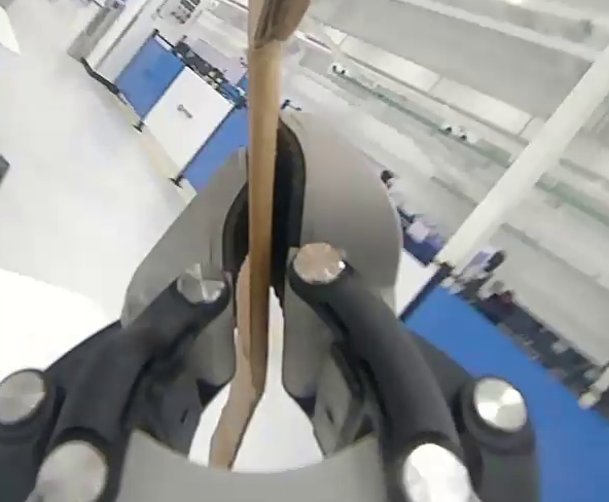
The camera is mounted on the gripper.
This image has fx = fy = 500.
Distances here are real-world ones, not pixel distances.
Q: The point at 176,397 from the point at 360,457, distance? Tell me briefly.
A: Looks like 0.1 feet.
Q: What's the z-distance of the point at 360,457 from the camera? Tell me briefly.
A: Looks like 0.2 feet.
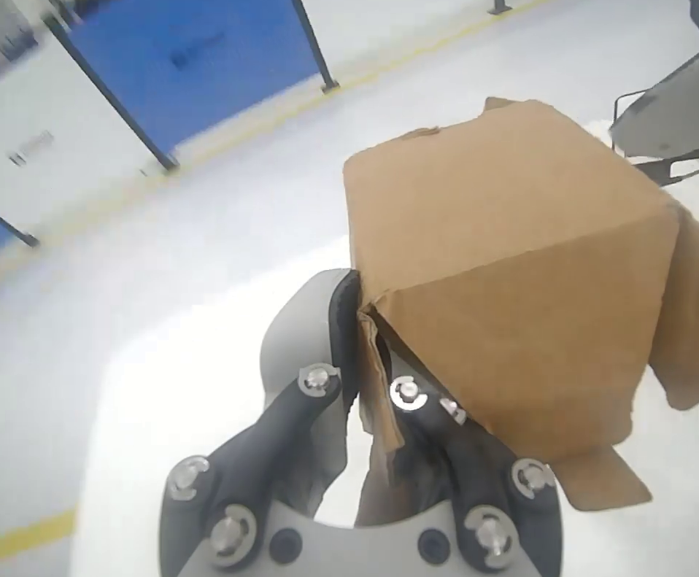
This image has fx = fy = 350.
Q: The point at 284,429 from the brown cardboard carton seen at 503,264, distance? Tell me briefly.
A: Looks like 0.2 feet.
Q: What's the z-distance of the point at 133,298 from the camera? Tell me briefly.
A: Looks like 6.7 feet.
